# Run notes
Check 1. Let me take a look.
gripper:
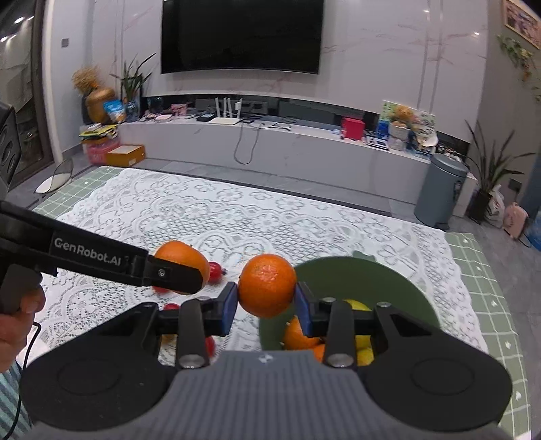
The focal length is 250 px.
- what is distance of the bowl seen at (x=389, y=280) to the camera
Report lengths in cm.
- Approximately 27.6 cm
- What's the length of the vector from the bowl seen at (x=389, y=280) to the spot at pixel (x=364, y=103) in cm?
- Approximately 157.0 cm
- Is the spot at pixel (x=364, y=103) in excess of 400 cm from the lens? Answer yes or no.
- No
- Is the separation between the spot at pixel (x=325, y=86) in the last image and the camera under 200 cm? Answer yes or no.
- Yes
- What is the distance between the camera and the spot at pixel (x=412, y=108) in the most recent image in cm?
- Approximately 136.2 cm
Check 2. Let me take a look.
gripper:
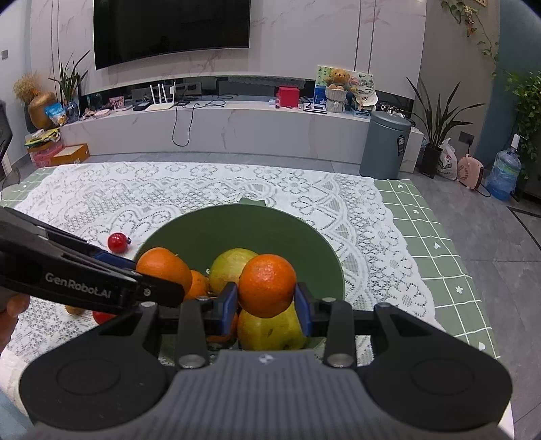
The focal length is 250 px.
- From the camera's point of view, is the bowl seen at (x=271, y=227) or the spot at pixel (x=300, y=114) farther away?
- The spot at pixel (x=300, y=114)
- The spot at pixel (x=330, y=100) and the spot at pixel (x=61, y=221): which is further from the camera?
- The spot at pixel (x=330, y=100)
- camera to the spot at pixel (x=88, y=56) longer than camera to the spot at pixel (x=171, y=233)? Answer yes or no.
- Yes
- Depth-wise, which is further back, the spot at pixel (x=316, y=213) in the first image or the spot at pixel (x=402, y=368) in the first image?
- The spot at pixel (x=316, y=213) in the first image
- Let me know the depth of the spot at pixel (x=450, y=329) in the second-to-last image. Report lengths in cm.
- Approximately 28.5 cm
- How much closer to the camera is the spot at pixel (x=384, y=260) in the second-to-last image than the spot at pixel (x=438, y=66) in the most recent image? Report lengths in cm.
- 81.6 cm
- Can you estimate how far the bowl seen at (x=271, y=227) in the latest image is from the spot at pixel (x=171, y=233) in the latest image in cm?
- Approximately 11.1 cm
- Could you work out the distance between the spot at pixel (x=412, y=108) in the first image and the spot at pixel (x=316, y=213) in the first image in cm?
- Approximately 144.0 cm
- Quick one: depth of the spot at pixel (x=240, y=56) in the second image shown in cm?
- Approximately 140.0 cm
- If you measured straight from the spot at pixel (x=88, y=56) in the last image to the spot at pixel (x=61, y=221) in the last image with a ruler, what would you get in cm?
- Approximately 196.4 cm
